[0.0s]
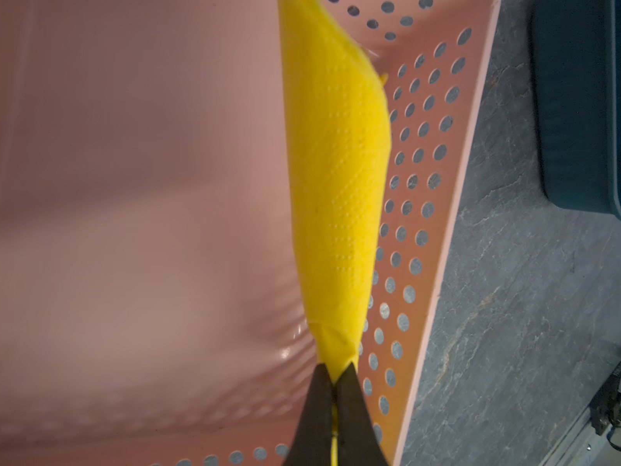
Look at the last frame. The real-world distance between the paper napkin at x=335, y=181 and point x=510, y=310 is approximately 33.3 cm.
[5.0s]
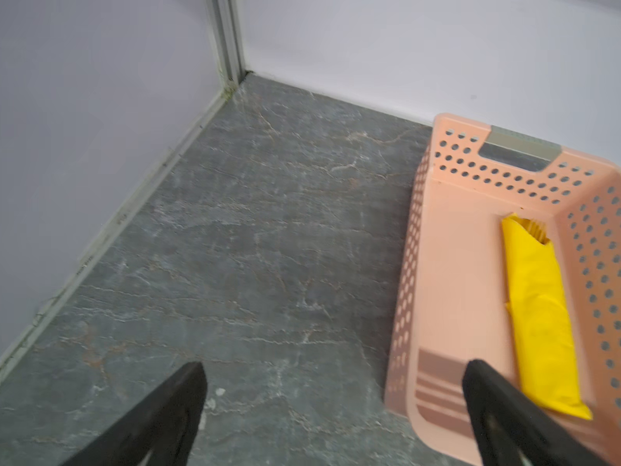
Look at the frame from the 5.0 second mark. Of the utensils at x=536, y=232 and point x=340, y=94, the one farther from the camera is point x=340, y=94.
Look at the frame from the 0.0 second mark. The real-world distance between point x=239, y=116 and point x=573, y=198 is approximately 33.8 cm.
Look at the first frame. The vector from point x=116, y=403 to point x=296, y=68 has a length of 19.2 cm.
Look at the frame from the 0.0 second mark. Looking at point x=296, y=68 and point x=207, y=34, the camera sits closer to point x=296, y=68.
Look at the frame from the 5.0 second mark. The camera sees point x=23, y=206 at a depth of 24.2 cm.
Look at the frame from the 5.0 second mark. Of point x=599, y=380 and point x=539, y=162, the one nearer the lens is point x=599, y=380.
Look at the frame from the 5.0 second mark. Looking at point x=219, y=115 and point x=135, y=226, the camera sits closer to point x=135, y=226.
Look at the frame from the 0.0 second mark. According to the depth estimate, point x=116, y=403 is 15.9 cm from the camera.
